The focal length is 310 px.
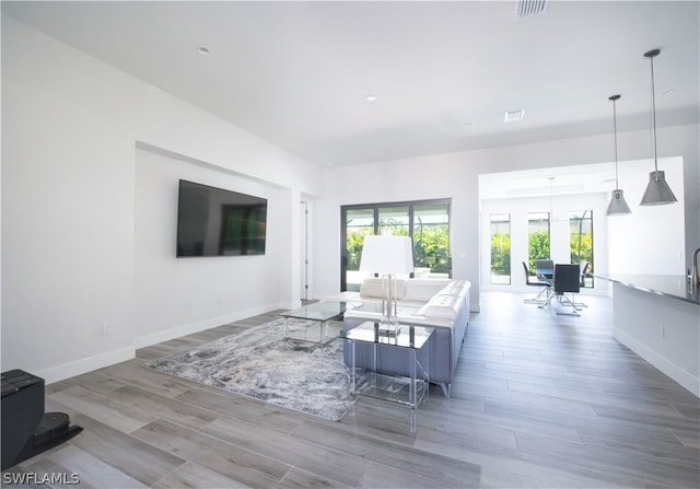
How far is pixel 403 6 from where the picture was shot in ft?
8.09

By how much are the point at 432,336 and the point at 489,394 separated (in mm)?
729

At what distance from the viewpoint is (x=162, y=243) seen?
419cm

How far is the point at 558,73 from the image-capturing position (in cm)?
342

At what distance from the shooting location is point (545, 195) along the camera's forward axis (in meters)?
8.92

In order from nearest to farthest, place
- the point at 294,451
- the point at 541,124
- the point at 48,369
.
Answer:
the point at 294,451 < the point at 48,369 < the point at 541,124

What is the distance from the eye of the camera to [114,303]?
133 inches

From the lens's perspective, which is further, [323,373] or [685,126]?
[685,126]

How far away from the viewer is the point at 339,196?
7453 mm

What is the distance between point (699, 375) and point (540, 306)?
14.1ft

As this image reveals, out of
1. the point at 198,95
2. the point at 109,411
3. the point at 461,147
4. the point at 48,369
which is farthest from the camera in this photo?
the point at 461,147

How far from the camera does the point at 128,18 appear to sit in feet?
8.59

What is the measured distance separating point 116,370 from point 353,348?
99.9 inches

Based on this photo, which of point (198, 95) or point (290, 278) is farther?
point (290, 278)

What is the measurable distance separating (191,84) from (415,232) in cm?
486

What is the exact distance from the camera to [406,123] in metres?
4.80

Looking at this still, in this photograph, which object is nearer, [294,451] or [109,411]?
[294,451]

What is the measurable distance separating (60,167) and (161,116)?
130cm

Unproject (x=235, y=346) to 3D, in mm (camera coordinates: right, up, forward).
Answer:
(-1464, -1303, 3924)

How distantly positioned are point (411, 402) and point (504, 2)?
129 inches

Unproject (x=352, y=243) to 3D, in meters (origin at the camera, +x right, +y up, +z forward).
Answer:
(0.07, 0.03, 7.42)

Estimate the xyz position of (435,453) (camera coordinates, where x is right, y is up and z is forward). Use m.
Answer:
(0.53, -1.30, 1.90)

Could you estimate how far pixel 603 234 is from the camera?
8375 millimetres
